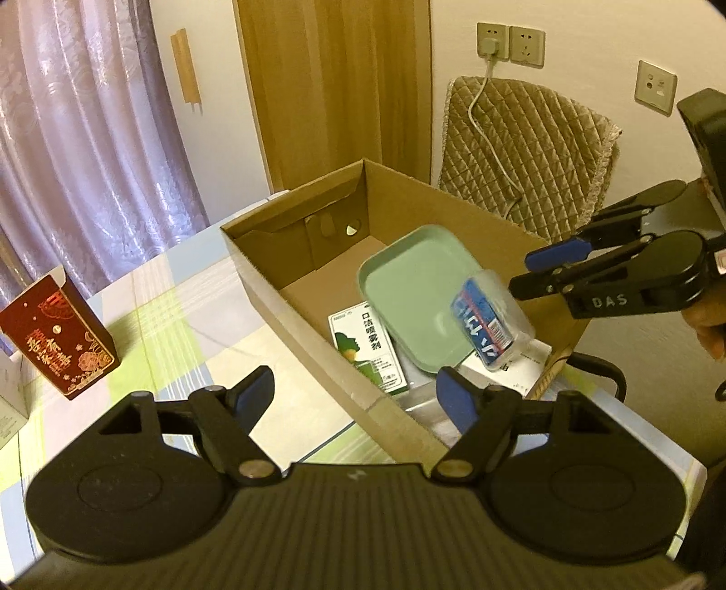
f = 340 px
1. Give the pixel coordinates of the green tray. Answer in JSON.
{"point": [411, 300]}
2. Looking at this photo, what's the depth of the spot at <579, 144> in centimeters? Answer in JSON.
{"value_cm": 51.5}
